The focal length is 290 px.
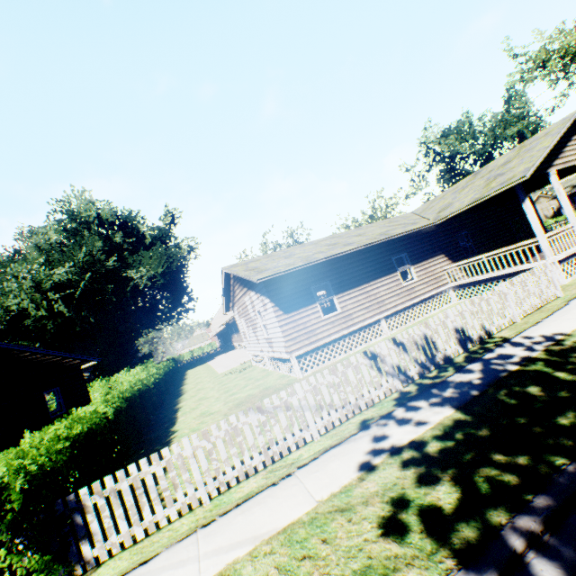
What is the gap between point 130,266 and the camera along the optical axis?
39875 millimetres

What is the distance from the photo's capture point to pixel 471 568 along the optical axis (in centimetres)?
264

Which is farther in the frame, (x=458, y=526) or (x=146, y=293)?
(x=146, y=293)

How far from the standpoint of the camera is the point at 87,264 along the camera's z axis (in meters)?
36.8

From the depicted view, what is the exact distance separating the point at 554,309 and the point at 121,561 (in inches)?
476

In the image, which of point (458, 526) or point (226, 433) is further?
point (226, 433)

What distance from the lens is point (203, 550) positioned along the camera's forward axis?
418 cm

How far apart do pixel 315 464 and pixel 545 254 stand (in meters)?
12.5

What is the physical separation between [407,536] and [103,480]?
7.45 m

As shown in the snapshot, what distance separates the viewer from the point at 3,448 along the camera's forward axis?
554 inches

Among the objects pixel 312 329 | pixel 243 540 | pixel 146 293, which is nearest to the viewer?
pixel 243 540

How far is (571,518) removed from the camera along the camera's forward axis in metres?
2.86

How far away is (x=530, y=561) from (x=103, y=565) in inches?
244

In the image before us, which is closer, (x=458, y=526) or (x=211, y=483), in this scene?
(x=458, y=526)

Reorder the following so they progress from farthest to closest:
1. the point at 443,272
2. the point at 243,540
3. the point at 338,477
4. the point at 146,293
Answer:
1. the point at 146,293
2. the point at 443,272
3. the point at 338,477
4. the point at 243,540

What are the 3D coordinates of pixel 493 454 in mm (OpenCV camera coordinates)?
(2778, 2255, 3891)

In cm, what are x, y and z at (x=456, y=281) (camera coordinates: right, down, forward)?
(955, -38, 1630)

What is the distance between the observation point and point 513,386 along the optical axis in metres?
5.36

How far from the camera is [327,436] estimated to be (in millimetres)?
6410

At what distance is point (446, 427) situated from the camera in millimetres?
4898

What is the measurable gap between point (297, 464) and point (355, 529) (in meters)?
2.09

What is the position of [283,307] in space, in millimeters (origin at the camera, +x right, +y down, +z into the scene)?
(-220, 860, 12805)

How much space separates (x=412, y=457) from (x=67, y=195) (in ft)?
163
